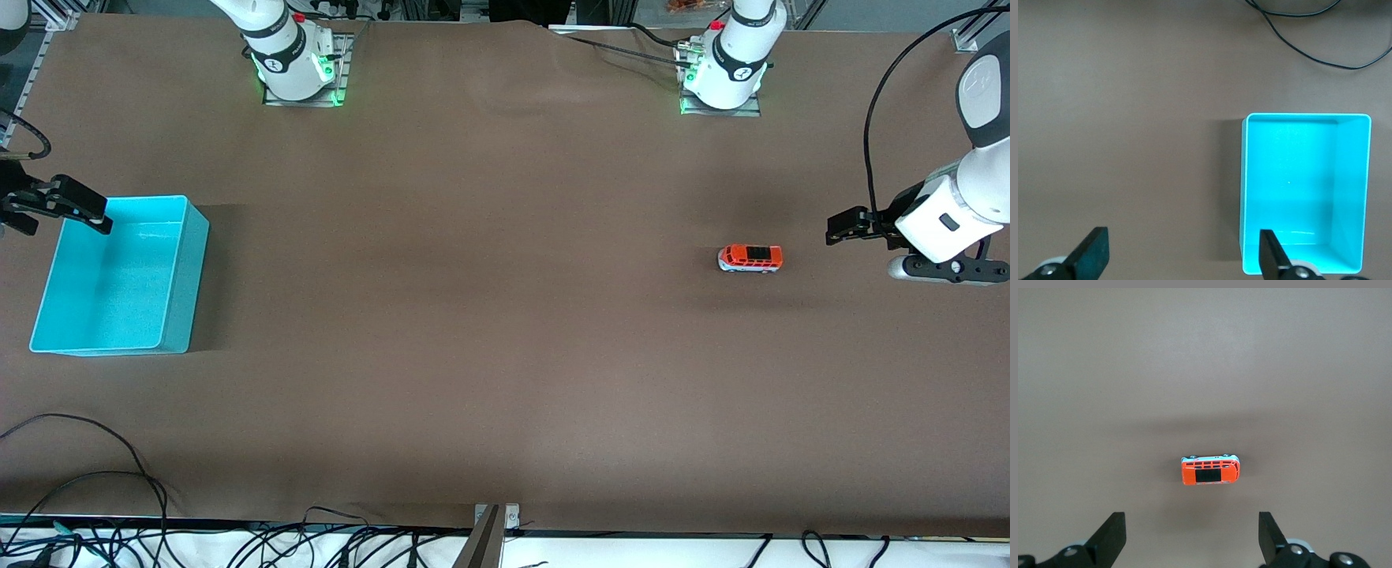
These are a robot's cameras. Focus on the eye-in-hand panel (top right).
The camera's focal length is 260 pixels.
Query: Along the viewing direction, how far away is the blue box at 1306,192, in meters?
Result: The blue box at 1306,192 sits about 0.599 m away.
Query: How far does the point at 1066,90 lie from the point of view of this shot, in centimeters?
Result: 56.3 cm from the camera.
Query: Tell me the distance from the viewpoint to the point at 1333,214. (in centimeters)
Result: It's 60.1 cm away.
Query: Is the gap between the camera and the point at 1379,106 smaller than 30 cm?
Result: No
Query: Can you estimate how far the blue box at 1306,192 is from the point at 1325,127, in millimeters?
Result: About 158 mm, straight-line.
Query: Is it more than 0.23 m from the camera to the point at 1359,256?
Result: Yes
